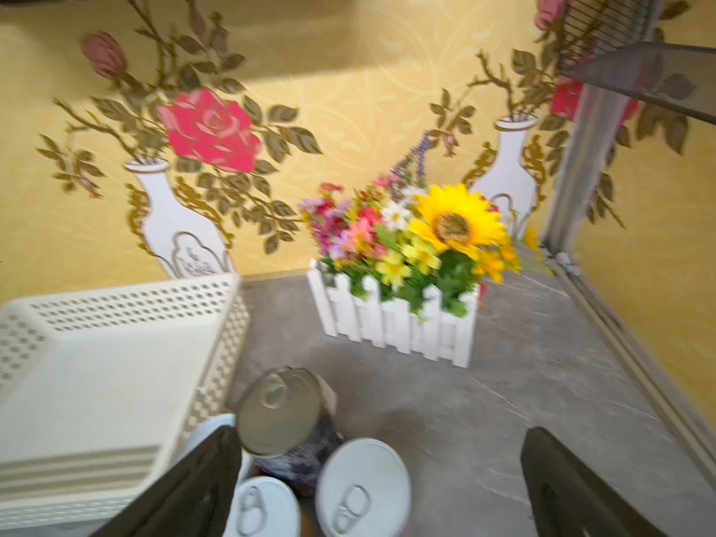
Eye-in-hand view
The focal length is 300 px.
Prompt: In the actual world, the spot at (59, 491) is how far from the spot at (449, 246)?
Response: 45.9 centimeters

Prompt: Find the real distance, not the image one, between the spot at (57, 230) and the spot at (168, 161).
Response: 24.0 centimeters

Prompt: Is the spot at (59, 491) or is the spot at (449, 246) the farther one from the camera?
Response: The spot at (59, 491)

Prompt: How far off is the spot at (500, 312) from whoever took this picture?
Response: 43.0 centimeters

